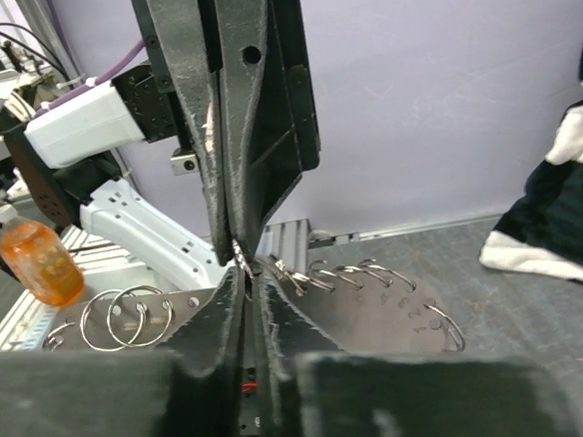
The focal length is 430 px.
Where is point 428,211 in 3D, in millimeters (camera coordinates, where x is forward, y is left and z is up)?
(783, -239, 13)

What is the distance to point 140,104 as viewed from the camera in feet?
1.06

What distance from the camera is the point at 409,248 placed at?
0.68 metres

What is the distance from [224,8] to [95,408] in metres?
0.17

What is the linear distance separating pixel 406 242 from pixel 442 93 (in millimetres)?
231

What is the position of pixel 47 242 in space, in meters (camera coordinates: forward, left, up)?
(0.706, 0.421, -0.042)

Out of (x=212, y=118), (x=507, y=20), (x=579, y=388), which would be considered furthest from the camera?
(x=507, y=20)

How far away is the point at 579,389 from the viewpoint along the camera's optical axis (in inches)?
17.71

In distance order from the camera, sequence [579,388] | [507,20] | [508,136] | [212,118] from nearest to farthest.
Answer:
[212,118] < [579,388] < [507,20] < [508,136]

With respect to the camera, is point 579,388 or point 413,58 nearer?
point 579,388

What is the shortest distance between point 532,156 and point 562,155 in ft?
0.47

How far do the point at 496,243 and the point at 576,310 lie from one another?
0.13 metres

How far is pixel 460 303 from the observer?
0.57 m

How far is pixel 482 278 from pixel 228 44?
1.741 ft

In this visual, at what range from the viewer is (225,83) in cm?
16.8

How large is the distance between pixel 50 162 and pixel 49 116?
57 mm

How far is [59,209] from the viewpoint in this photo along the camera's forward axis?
1.538 ft

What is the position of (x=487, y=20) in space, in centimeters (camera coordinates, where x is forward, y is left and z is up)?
(61.1, -26.4, 26.9)

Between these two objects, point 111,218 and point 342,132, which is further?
point 342,132

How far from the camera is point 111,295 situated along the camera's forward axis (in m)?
0.75

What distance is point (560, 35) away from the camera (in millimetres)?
617

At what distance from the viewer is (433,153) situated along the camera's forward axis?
0.72 metres

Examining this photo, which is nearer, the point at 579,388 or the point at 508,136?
the point at 579,388
